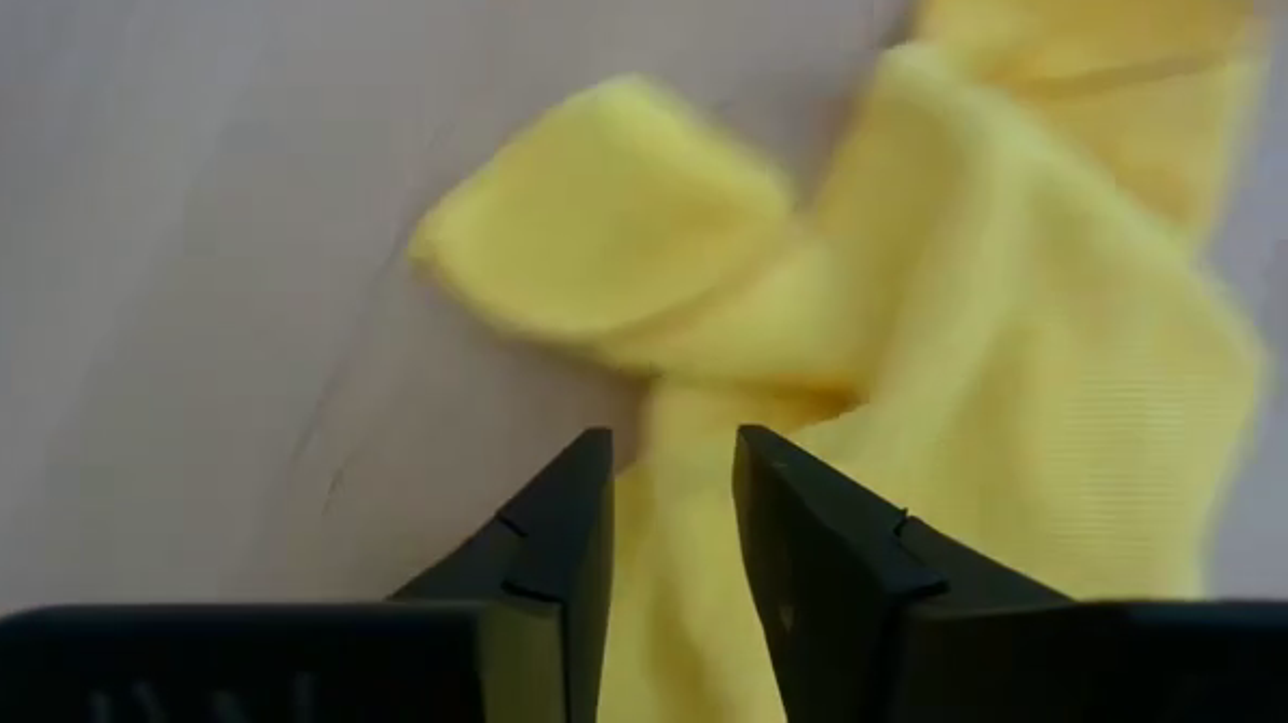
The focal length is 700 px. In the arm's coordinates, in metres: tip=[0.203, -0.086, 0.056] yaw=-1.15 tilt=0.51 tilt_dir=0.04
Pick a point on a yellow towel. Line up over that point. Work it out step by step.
Yellow towel: at (969, 324)
Spot straight below the gripper: (599, 451)
Error right in the picture ≈ 0.074 m
Error up in the picture ≈ 0.027 m
Picture right, in the arm's axes = (cos(yaw), sin(yaw)) = (cos(-1.15), sin(-1.15)) = (0.408, -0.913)
Picture up, in the arm's axes = (-sin(yaw), cos(yaw)) = (0.913, 0.408)
Move = error right × picture right + error up × picture up = 0.074 × (0.408, -0.913) + 0.027 × (0.913, 0.408) = (0.055, -0.057) m
Goal = tip + move = (0.203, -0.086) + (0.055, -0.057) = (0.258, -0.143) m
Distance to move = √(0.055² + (-0.057)²) = 0.079 m
Lined up to begin with (within 0.02 m)? 0.079 ≥ 0.02, so no
